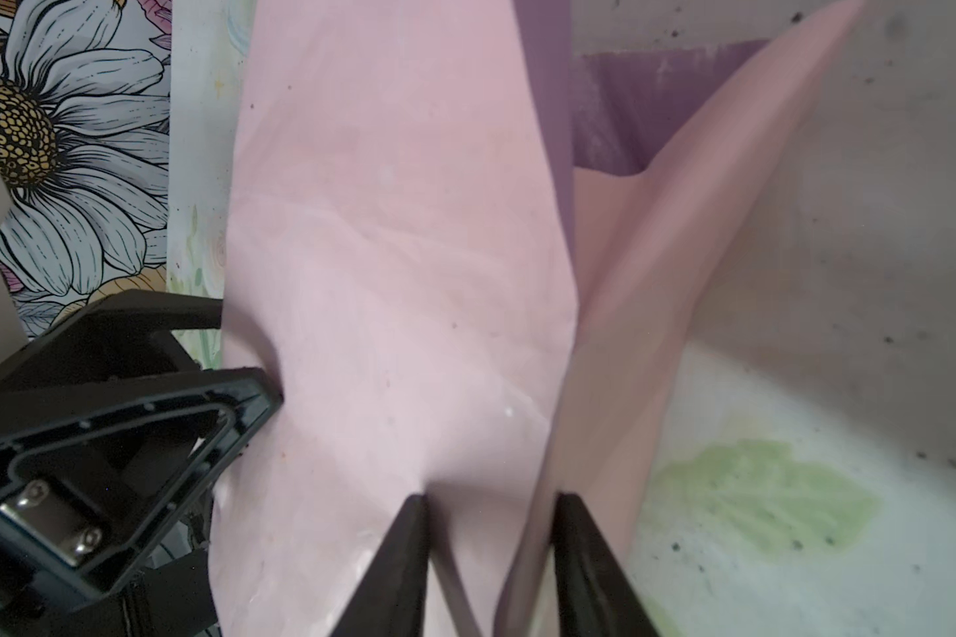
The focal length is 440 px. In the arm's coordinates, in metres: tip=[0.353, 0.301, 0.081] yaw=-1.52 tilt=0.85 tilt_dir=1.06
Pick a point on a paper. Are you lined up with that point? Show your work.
Paper: pixel (445, 268)
Spot straight below the gripper: (487, 519)
Error right in the image ≈ 0.000 m
Error up in the image ≈ 0.050 m
Image right, in the arm's axes = (cos(yaw), sin(yaw)) = (cos(-1.52), sin(-1.52)) = (0.051, -0.999)
Image up, in the arm's axes = (-sin(yaw), cos(yaw)) = (0.999, 0.051)
Move = error right · image right + error up · image up = 0.000 · (0.051, -0.999) + 0.050 · (0.999, 0.051) = (0.050, 0.003) m
Target = tip + move = (0.353, 0.301) + (0.050, 0.003) = (0.403, 0.304) m
Length of the move = √(0.050² + 0.003²) = 0.050 m
Lined up (within 0.02 m)? 0.050 ≥ 0.02, so no
